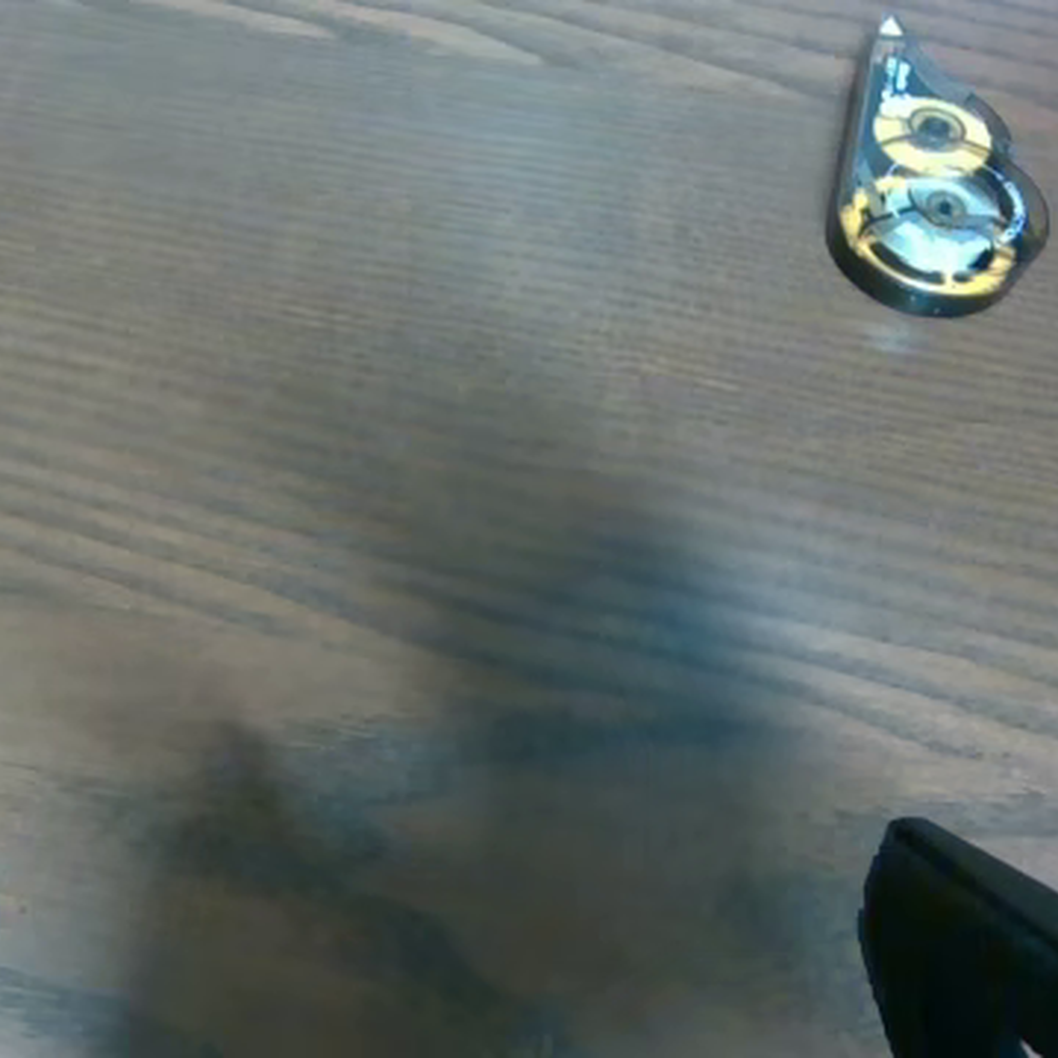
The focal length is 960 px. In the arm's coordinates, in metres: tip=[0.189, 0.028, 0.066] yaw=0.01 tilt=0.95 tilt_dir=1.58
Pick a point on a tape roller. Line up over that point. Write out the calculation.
Tape roller: pixel (936, 210)
Where the gripper would land: (410, 941)
Error right in the image ~ 0.124 m
Error up in the image ~ 0.159 m
Image right, in the arm's axes = (cos(yaw), sin(yaw)) = (cos(0.01), sin(0.01)) = (1.000, 0.010)
Image up, in the arm's axes = (-sin(yaw), cos(yaw)) = (-0.010, 1.000)
Move = error right * image right + error up * image up = 0.124 * (1.000, 0.010) + 0.159 * (-0.010, 1.000) = (0.122, 0.160) m
New position = tip + move = (0.189, 0.028) + (0.122, 0.160) = (0.311, 0.188) m
Length of the move = sqrt(0.122**2 + 0.160**2) = 0.201 m
Lined up to begin with (within 0.02 m)? 0.201 >= 0.02, so no
